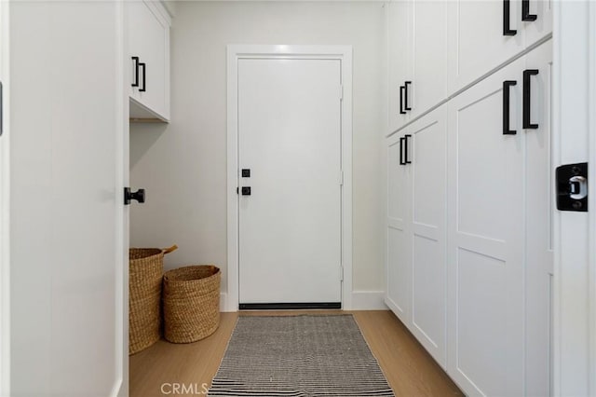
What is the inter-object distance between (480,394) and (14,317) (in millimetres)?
1367

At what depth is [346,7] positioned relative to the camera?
2.25 metres

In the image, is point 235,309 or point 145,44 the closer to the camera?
point 145,44

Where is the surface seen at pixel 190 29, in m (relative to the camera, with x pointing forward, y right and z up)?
(2.21, -0.79, 1.24)

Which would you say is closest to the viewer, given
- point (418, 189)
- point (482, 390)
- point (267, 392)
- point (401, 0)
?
point (482, 390)

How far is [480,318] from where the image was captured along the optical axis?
42.4 inches

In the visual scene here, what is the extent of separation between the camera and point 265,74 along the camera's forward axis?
224 cm

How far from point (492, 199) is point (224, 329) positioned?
170 cm

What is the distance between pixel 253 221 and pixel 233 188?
0.29 m

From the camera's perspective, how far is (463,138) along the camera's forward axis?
1175 millimetres

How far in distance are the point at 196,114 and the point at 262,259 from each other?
1.19 meters

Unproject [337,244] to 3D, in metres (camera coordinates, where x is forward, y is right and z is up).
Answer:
(2.28, 0.30, -0.35)

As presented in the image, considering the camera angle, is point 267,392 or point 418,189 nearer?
point 267,392

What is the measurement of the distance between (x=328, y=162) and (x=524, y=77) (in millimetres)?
1489

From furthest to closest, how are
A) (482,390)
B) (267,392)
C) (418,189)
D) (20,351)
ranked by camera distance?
(418,189), (267,392), (482,390), (20,351)

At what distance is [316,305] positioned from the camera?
2268mm

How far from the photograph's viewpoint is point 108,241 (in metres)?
0.94

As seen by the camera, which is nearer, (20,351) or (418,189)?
(20,351)

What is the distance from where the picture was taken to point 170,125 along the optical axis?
222 cm

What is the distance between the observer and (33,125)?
56 centimetres

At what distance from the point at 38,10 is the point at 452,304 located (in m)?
1.56

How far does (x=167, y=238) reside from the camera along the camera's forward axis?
2.22 m

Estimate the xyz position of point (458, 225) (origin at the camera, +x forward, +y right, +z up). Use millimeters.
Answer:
(1210, 649, -107)
